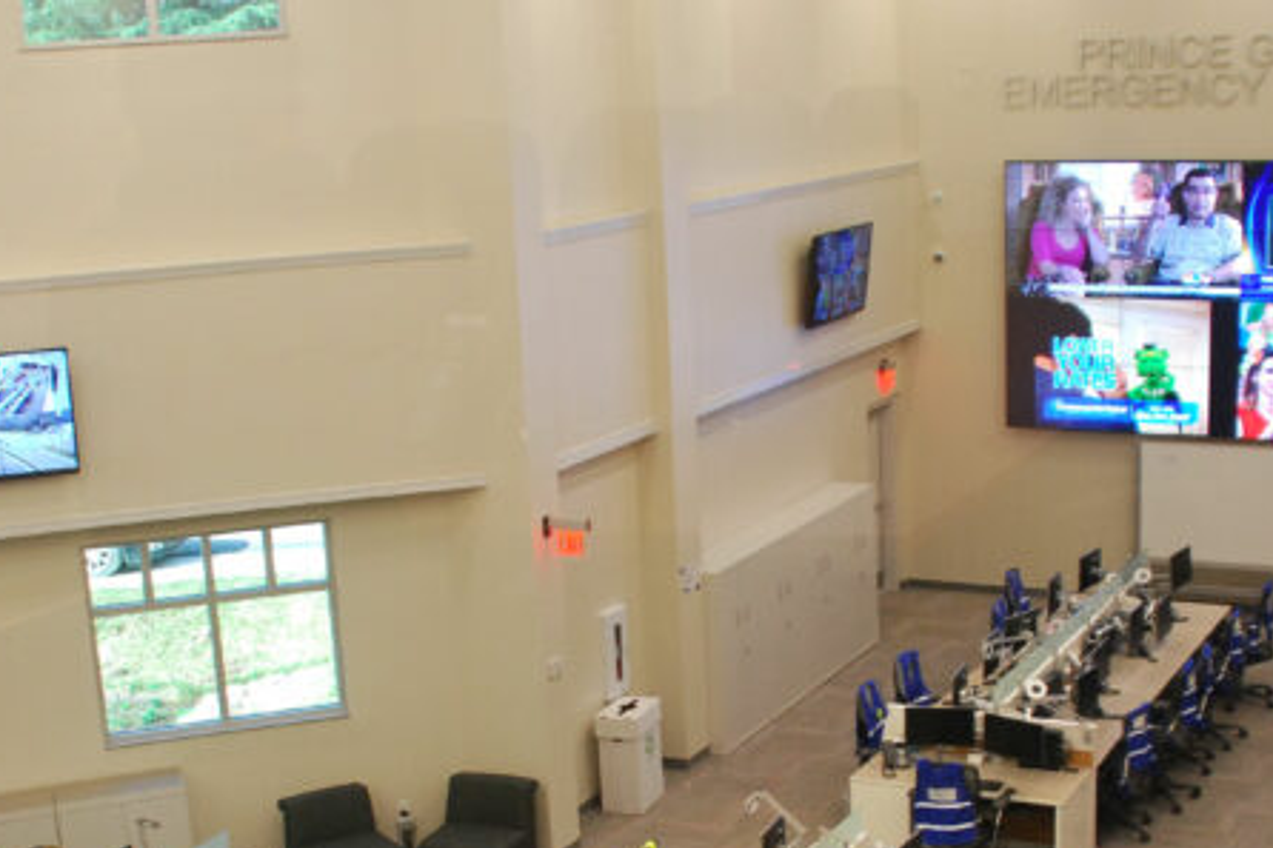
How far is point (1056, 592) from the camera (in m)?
15.539
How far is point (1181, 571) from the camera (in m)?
15.859
